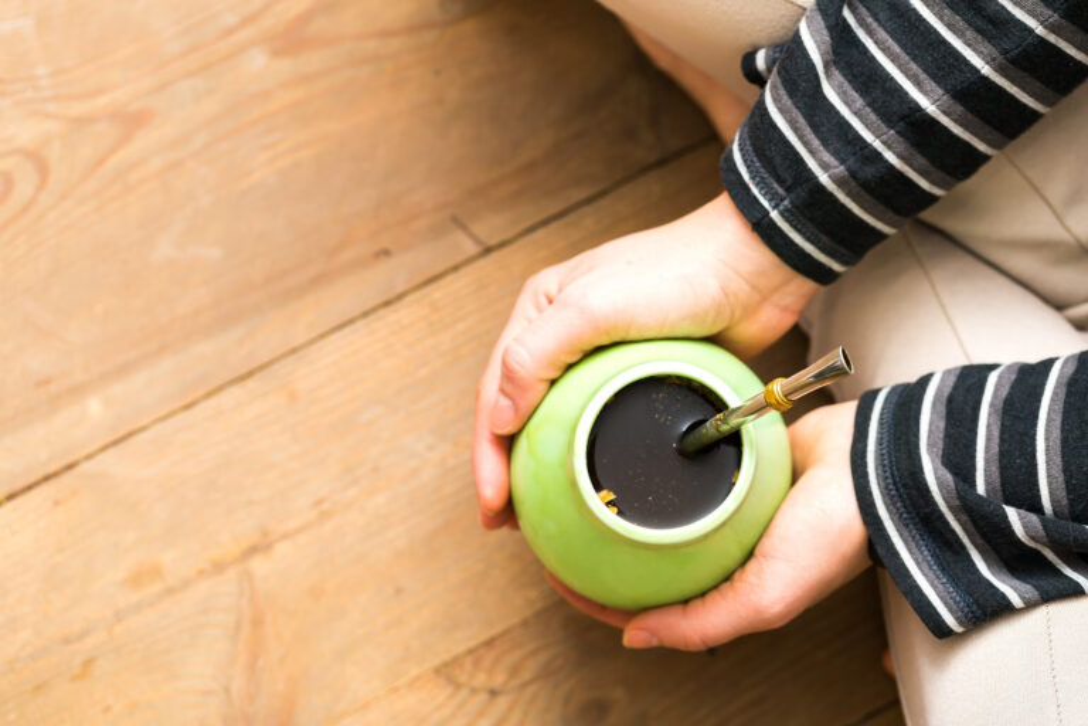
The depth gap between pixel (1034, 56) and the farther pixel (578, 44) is 7 inches.
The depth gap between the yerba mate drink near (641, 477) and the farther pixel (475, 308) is 7 inches.
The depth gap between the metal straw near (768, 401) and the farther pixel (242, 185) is 9 inches.
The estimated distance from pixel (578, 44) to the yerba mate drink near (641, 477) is 11 inches.
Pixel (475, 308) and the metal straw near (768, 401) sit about 10 inches from each other.
